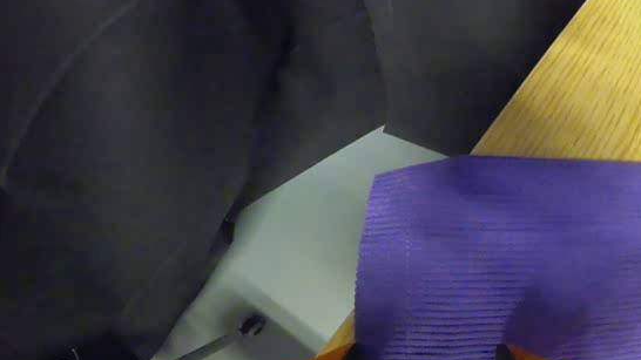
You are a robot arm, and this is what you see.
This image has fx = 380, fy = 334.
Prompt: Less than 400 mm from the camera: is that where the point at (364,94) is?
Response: Nope

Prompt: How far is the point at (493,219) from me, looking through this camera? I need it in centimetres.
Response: 14.8 cm

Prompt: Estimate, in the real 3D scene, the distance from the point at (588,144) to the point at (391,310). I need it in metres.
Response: 0.135 m

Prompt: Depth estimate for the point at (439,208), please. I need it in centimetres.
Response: 15.6 cm

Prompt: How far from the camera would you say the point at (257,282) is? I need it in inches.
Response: 35.8 in

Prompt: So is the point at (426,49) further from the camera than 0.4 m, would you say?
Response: Yep

